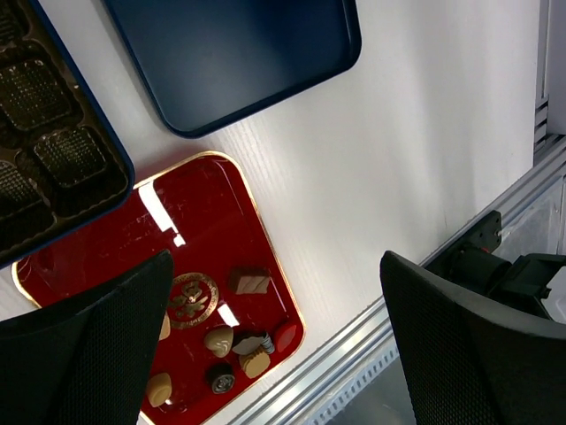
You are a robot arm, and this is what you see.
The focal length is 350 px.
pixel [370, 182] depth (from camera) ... 37 centimetres.
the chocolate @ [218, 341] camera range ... 32 centimetres.
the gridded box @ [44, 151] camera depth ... 21 centimetres.
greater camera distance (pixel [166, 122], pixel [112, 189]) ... Pixel [166, 122].
